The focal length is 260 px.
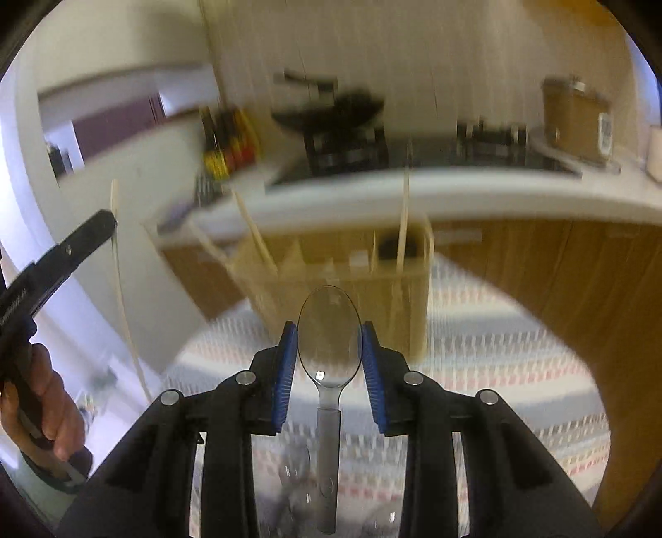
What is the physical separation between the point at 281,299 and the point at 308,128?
1.603 ft

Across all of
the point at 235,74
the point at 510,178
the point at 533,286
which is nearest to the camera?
the point at 510,178

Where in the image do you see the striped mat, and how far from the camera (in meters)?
[496, 352], 0.236 meters

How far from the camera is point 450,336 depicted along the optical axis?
0.893 feet

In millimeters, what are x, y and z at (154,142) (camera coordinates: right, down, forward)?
(-503, -364, 539)

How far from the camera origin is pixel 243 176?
2.406 feet

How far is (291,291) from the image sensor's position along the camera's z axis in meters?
0.222

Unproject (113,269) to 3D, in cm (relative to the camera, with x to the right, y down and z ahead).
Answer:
(-51.2, 0.1, 44.2)

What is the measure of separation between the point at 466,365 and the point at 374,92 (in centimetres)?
88.0

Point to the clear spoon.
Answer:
(329, 344)

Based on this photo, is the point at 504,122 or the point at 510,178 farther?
the point at 504,122

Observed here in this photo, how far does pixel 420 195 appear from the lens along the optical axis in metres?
0.375

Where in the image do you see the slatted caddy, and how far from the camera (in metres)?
(403,303), 0.204 metres

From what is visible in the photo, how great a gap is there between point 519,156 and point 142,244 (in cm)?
96.6

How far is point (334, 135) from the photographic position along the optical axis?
0.570m

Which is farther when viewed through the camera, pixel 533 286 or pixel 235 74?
pixel 235 74

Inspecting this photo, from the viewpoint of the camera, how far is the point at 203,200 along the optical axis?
53.3 centimetres

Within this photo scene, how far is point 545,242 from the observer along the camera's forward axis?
0.371 m

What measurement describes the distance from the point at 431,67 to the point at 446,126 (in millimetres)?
232

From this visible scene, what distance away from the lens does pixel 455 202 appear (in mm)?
367
